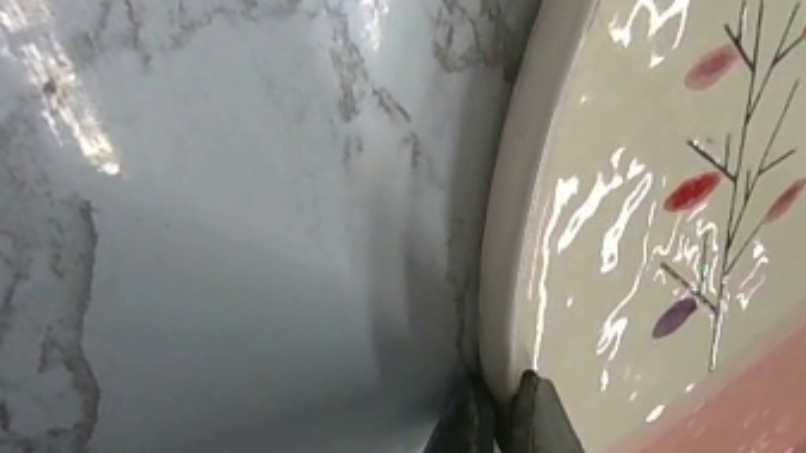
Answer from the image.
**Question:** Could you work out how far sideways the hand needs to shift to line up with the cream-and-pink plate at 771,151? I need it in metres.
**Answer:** 0.050 m to the right.

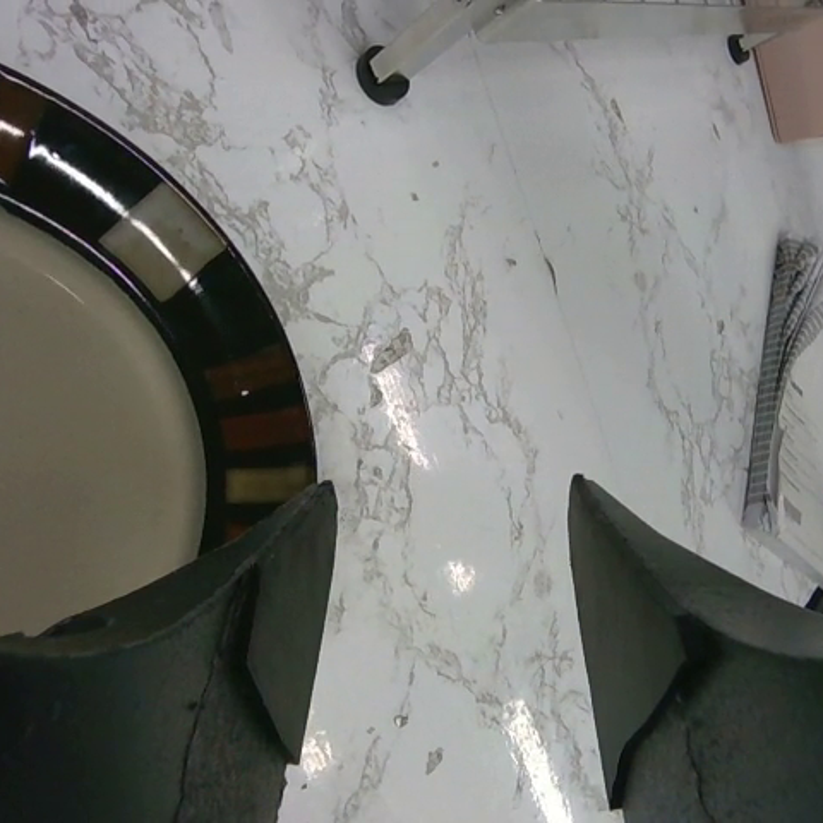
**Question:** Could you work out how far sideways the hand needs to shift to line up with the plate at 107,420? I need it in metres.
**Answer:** 0.101 m to the left.

